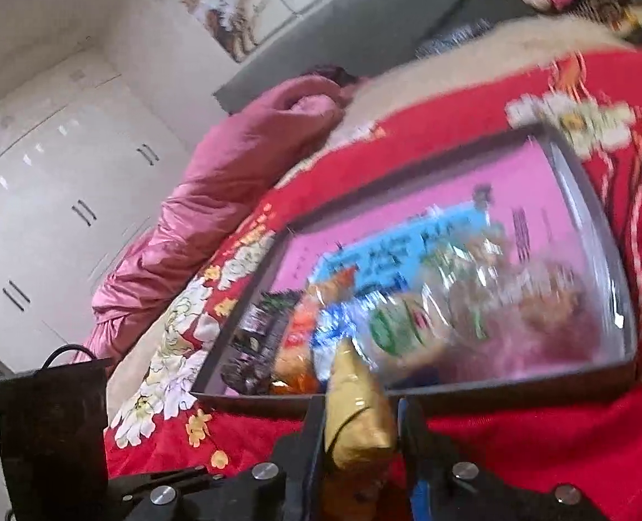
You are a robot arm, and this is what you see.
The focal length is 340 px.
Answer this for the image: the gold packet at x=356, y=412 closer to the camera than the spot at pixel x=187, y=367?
Yes
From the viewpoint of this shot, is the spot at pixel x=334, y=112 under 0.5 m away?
No
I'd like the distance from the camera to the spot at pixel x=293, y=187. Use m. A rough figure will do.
0.61 m
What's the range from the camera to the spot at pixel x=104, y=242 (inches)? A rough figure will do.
86 in
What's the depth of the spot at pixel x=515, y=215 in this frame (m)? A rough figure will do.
0.20 m
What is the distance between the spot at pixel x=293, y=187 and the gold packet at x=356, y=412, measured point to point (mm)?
558 mm
